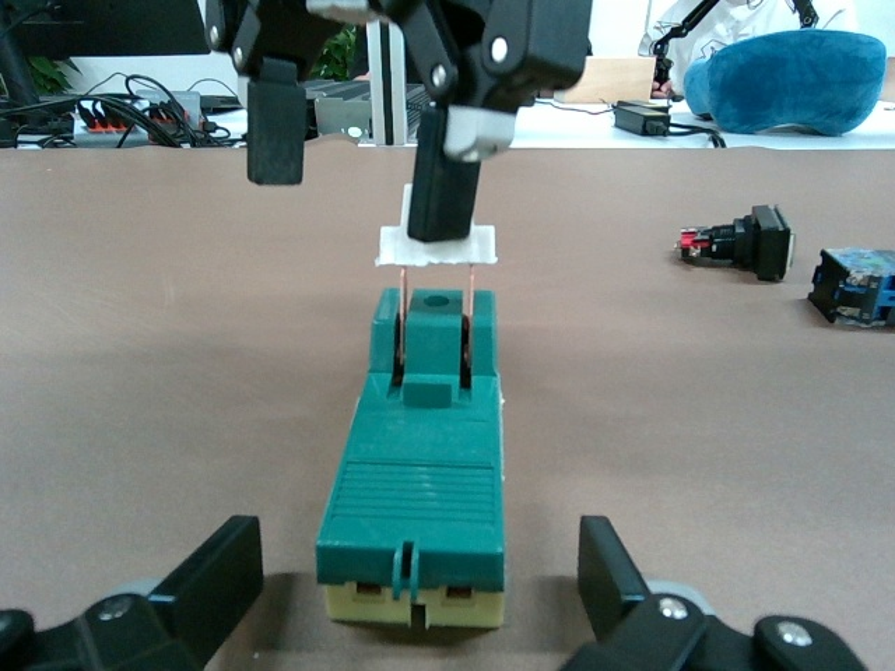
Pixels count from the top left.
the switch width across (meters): 0.04
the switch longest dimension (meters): 0.10
